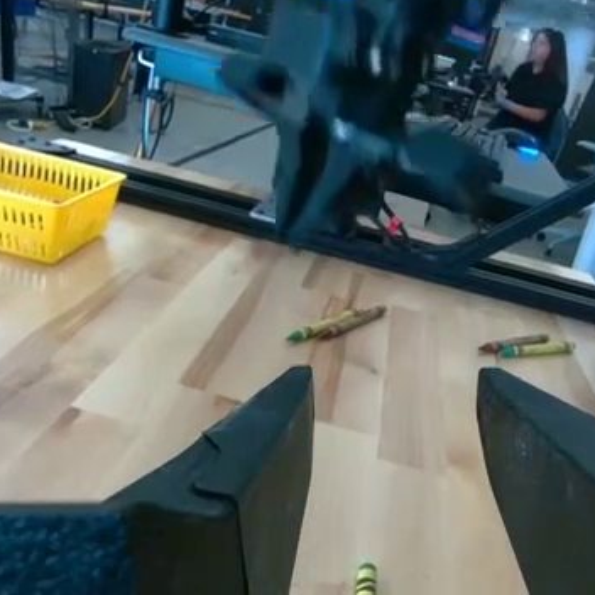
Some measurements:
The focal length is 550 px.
The approach depth from the fingertips to the yellow-green crayon at (367,570) is about 9.0 centimetres.
The approach depth from the fingertips to the yellow bin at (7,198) is about 30.8 centimetres.
The tool-frame vertical offset from the gripper line to the yellow-green crayon at (367,570) comes out to 14.2 centimetres down.
Taken left-right from the claw, the yellow bin is located 26.5 centimetres left.
